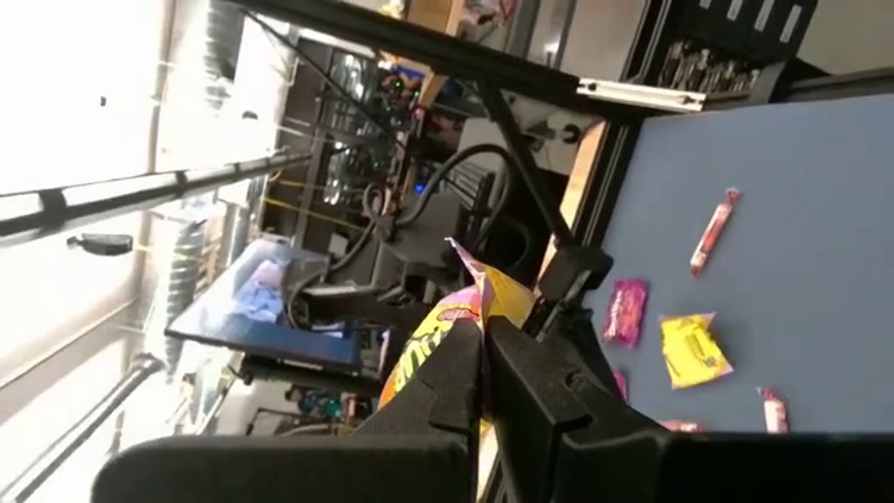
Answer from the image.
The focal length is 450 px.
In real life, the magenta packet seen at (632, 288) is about 0.076 meters long.
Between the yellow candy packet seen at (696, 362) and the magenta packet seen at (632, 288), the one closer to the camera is the yellow candy packet.
